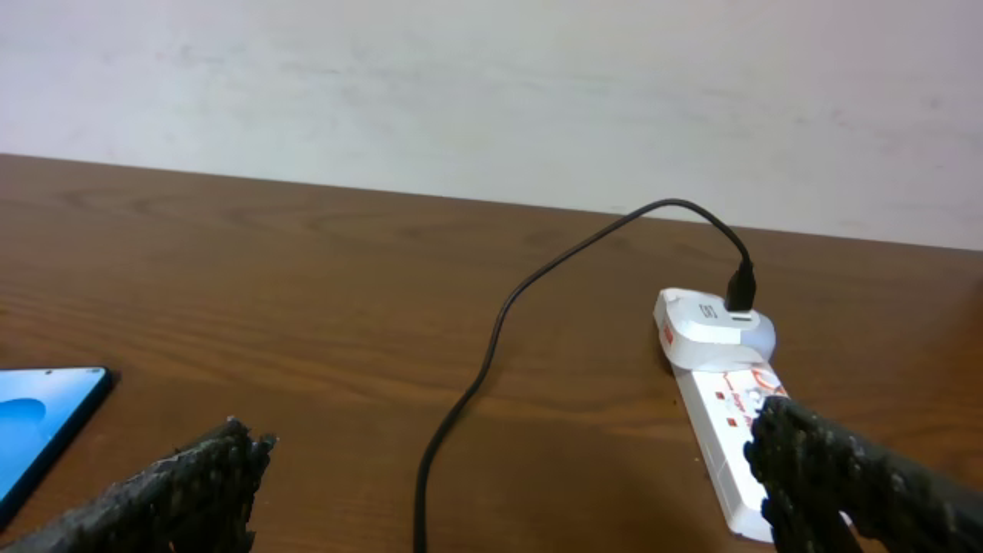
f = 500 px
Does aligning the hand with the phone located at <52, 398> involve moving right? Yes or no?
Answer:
no
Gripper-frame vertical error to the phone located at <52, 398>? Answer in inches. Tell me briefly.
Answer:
Move the gripper 4.8 in down.
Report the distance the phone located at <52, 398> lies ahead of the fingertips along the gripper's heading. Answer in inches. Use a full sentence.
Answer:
Along the gripper's pointing direction, the phone located at <52, 398> lies ahead of the fingertips by 6.6 in.
